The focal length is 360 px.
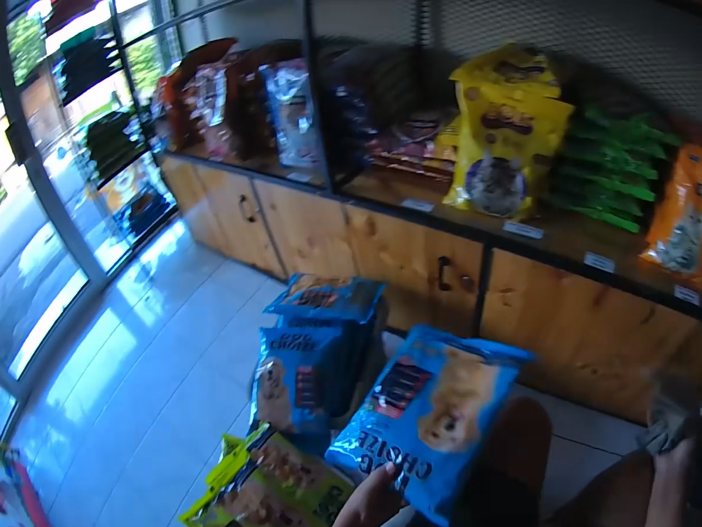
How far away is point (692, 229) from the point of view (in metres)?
0.412

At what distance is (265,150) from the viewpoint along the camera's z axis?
101.9 cm

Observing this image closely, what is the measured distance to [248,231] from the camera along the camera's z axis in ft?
4.505

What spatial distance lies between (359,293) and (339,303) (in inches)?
2.67

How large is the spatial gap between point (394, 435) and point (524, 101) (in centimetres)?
58.0

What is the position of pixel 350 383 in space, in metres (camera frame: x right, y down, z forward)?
(-0.010, 0.288, 0.848)

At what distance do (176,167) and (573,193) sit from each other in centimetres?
149.8

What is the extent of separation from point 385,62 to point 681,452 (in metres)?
1.043

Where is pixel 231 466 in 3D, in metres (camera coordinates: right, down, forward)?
(-0.270, 0.393, 0.622)

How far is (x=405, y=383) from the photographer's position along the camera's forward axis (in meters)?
0.503

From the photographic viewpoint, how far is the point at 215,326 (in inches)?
54.30

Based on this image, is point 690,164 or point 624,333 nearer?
point 690,164

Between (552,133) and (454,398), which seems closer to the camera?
(454,398)

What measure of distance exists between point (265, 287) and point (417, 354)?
998mm

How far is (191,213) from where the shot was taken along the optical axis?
5.681 ft

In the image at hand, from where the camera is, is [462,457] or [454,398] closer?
[462,457]

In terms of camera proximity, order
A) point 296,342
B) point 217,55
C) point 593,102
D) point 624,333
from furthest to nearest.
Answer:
point 217,55 > point 296,342 > point 624,333 > point 593,102

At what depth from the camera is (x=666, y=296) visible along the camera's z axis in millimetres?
477

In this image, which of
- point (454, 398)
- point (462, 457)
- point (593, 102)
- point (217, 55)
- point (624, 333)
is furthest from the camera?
point (217, 55)

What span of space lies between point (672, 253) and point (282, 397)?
86.9 centimetres

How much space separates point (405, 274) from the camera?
960mm

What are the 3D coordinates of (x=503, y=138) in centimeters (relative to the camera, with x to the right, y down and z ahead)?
(26.9, -23.7, 59.1)

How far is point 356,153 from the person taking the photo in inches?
35.73
